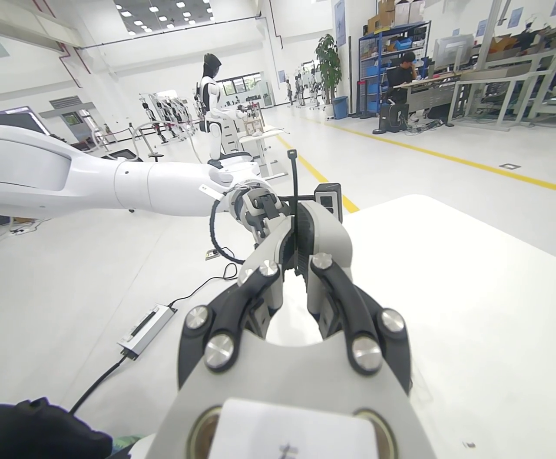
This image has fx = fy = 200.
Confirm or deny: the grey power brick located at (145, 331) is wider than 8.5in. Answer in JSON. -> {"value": false}
